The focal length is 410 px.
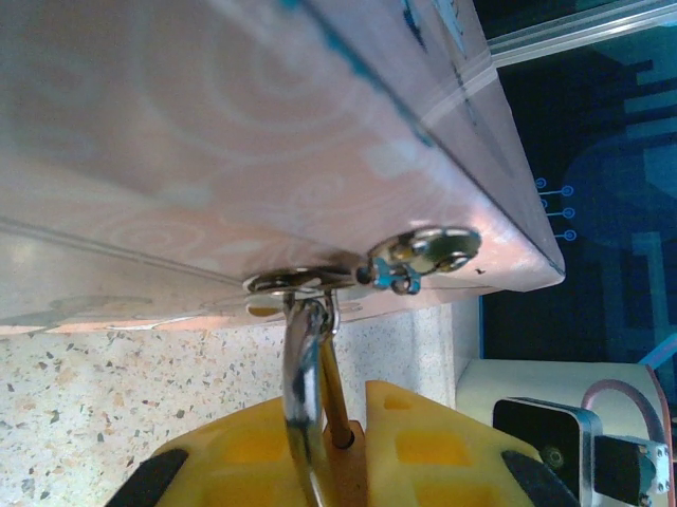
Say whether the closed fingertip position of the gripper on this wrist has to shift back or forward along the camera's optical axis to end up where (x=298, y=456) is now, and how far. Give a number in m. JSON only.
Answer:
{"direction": "back", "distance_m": 0.034}

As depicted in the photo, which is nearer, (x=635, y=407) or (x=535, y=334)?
(x=635, y=407)

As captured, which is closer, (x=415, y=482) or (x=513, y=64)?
(x=415, y=482)

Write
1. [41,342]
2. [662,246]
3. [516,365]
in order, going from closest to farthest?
1. [41,342]
2. [516,365]
3. [662,246]

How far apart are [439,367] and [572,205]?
0.40 m

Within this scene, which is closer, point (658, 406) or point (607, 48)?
point (658, 406)

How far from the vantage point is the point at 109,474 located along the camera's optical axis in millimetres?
133

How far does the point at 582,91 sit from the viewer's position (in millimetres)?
676

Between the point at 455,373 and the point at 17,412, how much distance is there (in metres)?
0.46

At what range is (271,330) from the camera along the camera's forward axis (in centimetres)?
20.7

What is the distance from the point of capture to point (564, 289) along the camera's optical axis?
0.64 metres

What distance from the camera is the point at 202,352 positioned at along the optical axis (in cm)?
16.9

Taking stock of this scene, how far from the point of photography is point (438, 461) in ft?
0.21

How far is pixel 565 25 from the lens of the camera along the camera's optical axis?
0.68 meters

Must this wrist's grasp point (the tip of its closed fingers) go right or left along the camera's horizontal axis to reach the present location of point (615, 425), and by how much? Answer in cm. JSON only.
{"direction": "right", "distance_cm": 27.4}

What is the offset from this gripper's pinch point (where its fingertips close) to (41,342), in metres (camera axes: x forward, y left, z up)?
(0.025, 0.088, 0.008)

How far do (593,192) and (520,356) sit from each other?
283mm

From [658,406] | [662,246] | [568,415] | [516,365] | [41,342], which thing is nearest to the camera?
[41,342]

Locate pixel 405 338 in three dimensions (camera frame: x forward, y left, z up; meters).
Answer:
(0.361, -0.059, -0.075)

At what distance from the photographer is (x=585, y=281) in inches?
24.70

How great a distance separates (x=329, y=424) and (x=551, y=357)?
65.5cm

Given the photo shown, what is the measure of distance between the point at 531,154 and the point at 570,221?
13.3 cm

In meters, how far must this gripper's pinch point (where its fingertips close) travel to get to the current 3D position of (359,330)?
0.20

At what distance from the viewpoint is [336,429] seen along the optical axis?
81mm

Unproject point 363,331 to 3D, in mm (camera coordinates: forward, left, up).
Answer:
(294, -18, -56)

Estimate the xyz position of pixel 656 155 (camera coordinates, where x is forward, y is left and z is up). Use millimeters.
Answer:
(609, -475, 146)

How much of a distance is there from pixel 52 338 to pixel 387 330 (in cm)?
24.6
